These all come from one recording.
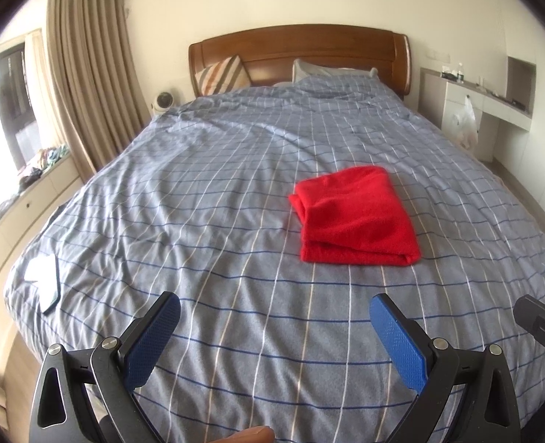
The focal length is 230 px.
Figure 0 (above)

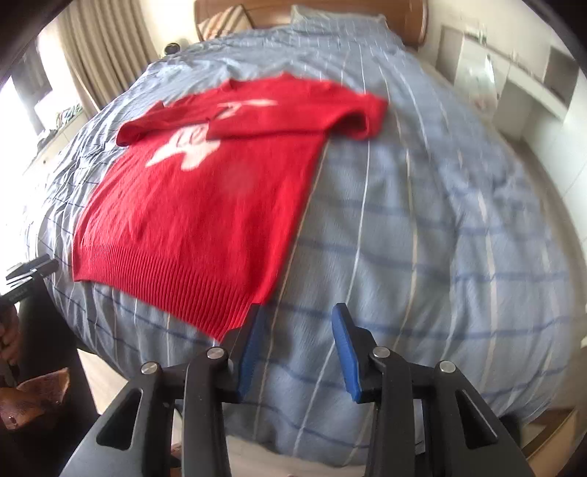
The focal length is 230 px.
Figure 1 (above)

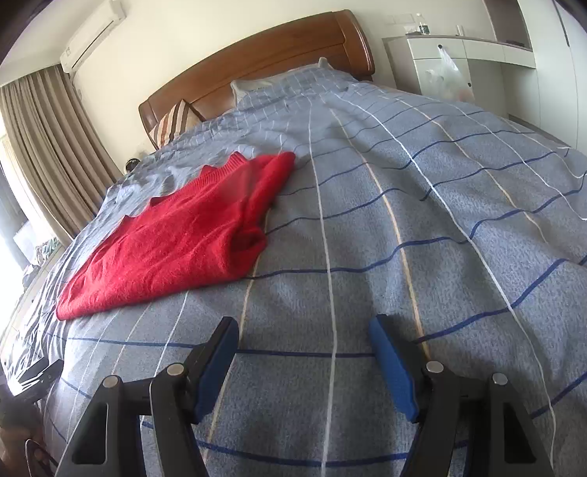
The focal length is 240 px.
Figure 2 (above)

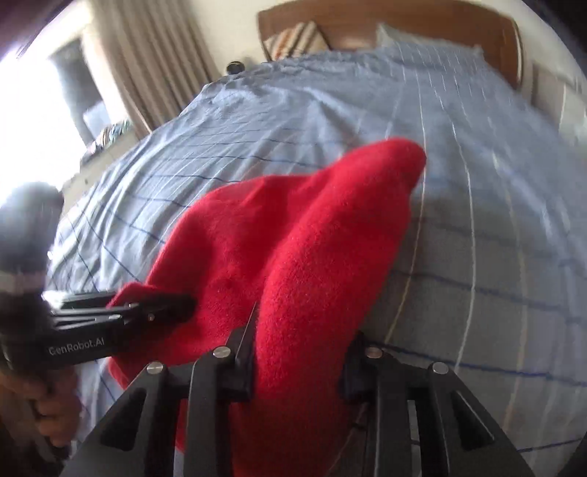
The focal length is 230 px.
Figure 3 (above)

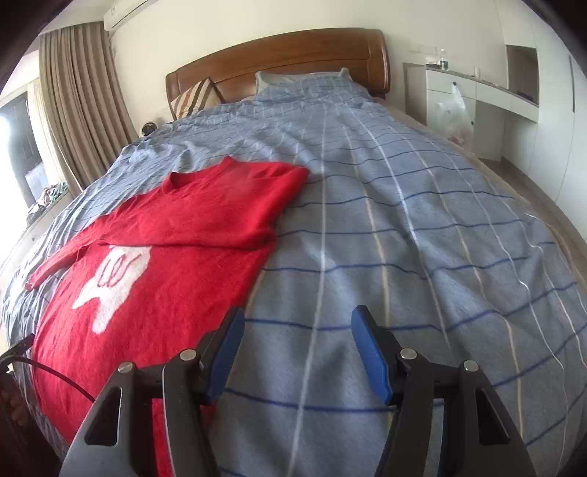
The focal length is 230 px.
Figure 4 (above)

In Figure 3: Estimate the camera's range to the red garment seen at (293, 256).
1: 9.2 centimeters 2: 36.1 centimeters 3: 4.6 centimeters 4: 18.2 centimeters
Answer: 1
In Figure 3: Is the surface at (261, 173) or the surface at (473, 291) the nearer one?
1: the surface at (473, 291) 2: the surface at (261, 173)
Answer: 1
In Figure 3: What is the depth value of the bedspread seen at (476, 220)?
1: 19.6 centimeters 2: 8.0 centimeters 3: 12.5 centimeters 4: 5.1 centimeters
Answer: 3
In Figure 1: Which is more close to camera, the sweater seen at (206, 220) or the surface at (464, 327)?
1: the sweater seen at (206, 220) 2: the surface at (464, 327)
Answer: 2
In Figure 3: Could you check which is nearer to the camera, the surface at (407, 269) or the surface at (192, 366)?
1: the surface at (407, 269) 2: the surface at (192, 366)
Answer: 2
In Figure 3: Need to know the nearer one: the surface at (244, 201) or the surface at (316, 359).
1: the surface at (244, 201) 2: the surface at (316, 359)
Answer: 2
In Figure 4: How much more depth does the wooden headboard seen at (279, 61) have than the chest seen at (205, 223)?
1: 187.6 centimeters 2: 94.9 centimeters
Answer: 2
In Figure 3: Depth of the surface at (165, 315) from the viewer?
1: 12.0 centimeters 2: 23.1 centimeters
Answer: 1
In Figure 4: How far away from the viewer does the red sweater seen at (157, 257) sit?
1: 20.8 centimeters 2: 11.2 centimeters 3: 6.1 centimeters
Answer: 1
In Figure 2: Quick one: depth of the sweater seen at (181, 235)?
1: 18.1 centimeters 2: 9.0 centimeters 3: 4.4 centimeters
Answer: 1
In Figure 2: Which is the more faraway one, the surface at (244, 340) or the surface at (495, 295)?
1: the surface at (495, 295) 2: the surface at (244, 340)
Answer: 2
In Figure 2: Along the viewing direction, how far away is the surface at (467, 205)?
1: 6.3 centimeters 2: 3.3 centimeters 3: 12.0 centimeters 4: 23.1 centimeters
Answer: 3
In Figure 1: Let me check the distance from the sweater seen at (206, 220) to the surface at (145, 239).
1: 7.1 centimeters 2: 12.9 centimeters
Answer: 1
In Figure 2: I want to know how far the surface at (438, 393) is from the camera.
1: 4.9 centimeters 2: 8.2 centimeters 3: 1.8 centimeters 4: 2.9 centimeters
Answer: 1
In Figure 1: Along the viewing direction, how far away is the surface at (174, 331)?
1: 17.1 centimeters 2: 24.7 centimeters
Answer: 1
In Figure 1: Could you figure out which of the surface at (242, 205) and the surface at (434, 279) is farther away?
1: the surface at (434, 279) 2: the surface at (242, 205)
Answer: 2
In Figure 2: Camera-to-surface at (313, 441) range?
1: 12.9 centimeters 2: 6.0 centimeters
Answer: 2
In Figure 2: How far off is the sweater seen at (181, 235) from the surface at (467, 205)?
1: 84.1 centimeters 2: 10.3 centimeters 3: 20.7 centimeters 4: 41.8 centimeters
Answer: 3
